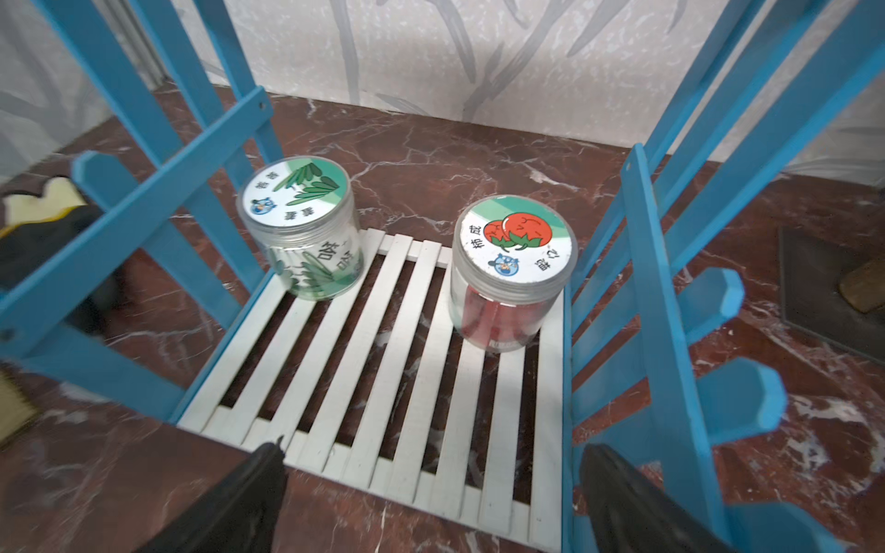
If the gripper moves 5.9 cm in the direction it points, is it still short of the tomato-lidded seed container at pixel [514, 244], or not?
Yes
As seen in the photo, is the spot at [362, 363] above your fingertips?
Yes
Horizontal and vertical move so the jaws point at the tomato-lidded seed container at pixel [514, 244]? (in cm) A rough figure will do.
5 cm to the right / 1 cm up
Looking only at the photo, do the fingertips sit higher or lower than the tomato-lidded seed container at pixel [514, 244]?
Lower
